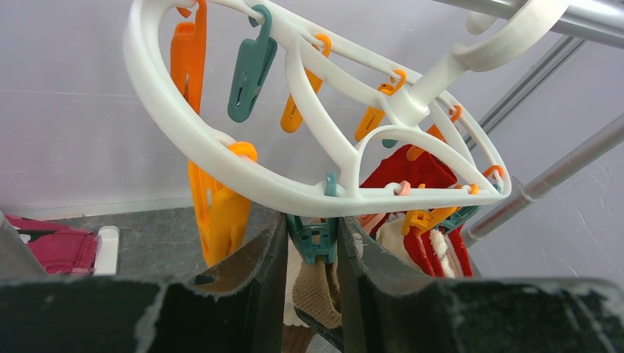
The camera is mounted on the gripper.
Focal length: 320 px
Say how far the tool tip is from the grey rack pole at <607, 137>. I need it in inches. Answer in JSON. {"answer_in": 12.8}
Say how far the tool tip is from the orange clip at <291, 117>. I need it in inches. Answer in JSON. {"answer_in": 3.8}
